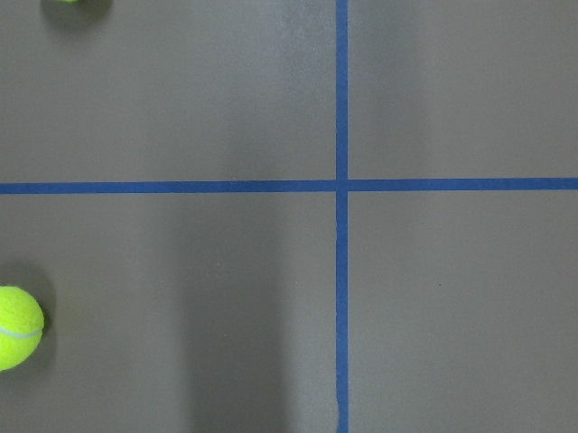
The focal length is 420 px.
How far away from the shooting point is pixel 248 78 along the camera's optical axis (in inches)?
14.42

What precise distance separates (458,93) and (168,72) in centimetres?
25.3

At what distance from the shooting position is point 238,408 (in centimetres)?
36.1

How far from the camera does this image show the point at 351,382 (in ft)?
1.163

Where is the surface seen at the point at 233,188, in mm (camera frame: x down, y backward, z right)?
(-23, -365, -49)

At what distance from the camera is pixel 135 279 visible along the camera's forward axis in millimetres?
369

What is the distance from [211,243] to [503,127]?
267 millimetres

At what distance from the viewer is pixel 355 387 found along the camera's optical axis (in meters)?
0.354

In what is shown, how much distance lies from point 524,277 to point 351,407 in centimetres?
18.1

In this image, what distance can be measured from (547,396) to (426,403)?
99 mm

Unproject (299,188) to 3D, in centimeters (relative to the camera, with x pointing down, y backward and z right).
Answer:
(-2.3, -36.1, 0.9)

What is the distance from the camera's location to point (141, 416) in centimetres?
36.6

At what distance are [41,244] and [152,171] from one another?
0.121m

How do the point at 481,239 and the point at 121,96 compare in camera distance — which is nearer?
the point at 481,239

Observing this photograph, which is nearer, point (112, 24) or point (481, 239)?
point (481, 239)

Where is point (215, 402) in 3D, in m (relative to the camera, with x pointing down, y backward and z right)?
(0.164, -0.362, -0.064)

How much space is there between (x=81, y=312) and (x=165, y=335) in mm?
79

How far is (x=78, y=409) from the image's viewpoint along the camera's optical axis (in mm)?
370

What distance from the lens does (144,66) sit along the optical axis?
0.373 metres

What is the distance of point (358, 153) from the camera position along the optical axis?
1.175ft
